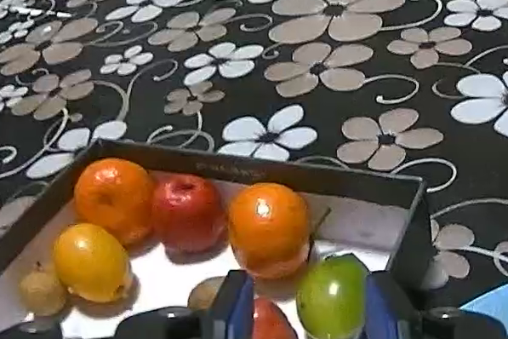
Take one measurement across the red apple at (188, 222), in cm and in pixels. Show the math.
Actual size ≈ 3.5 cm
Edges: (188, 175), (188, 253)
Size in the image = 253 - 175 = 78 px
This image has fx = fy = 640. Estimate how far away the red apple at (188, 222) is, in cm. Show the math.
Distance from the camera = focal length × actual size / size in the image = 640 × 3.5 / 78 = 28.7 cm
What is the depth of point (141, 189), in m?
0.291
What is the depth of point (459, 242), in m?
0.268
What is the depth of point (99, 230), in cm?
27.0
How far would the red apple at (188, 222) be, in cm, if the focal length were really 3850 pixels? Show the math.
Distance from the camera = focal length × actual size / size in the image = 3850 × 3.5 / 78 = 172.8 cm
